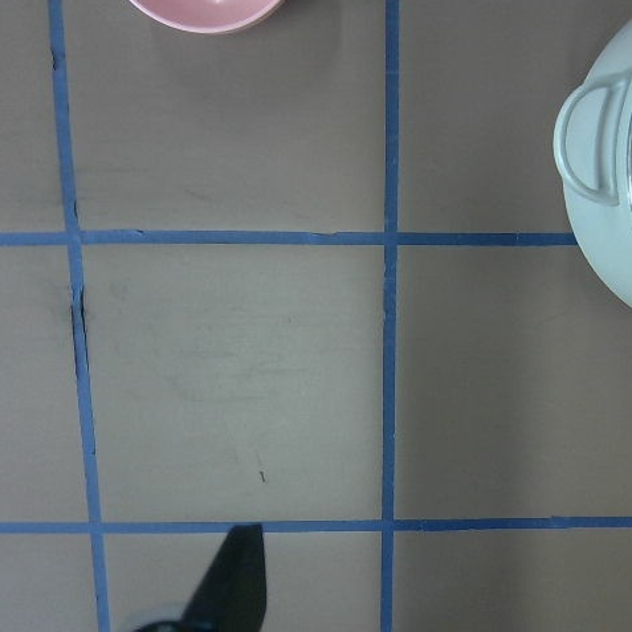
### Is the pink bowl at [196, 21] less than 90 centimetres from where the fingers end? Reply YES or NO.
YES

